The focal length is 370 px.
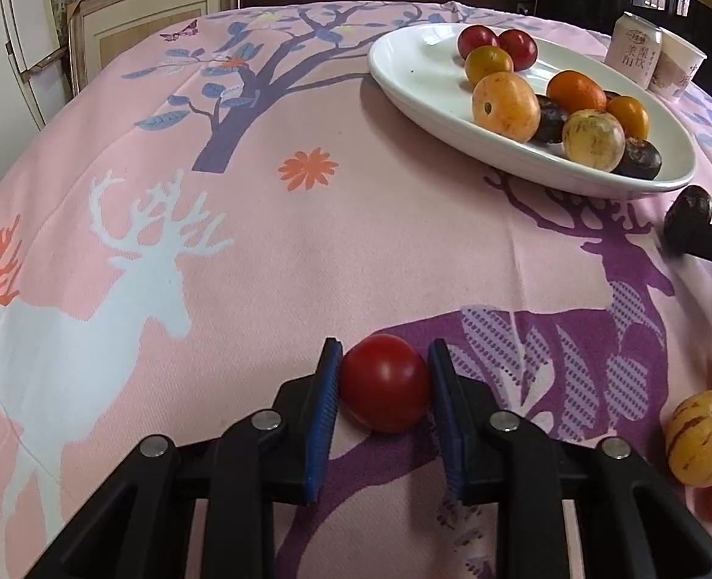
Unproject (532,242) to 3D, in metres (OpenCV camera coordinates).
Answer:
(0.085, -0.022, 0.165)

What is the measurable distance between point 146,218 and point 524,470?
19.9 centimetres

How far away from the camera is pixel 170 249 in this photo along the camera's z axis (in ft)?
0.544

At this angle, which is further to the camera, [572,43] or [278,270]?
[572,43]

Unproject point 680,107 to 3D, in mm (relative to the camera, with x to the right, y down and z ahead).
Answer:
(403, -221, 289)

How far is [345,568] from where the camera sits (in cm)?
9.2

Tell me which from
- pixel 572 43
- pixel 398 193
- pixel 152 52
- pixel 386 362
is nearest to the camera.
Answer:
pixel 386 362

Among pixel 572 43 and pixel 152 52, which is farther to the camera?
pixel 572 43

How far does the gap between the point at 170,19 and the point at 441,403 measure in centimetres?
123.2

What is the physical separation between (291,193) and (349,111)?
0.288 feet

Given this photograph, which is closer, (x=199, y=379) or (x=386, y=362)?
(x=386, y=362)

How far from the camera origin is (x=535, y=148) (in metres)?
0.199

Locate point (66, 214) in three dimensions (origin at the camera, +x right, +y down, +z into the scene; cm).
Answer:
(-17.2, -3.9, 16.8)

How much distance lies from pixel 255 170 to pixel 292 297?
0.297 feet

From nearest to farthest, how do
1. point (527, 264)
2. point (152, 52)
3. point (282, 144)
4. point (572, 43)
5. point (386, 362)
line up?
point (386, 362) < point (527, 264) < point (282, 144) < point (152, 52) < point (572, 43)

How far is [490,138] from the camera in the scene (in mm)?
154

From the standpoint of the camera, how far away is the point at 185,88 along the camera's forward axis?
0.270 m

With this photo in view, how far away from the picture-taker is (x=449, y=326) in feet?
0.466

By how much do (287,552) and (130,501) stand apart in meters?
0.062

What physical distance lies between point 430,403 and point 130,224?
171 millimetres

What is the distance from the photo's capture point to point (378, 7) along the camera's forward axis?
396mm

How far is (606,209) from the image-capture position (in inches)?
7.13

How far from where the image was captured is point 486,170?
7.74 inches
